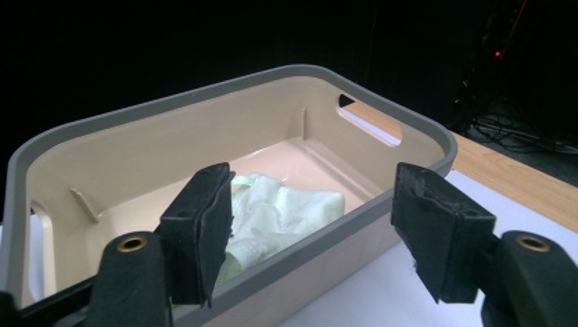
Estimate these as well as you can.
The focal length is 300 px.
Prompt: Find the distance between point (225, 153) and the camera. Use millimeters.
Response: Approximately 322 mm.

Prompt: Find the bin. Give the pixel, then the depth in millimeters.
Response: (223, 129), 307 mm

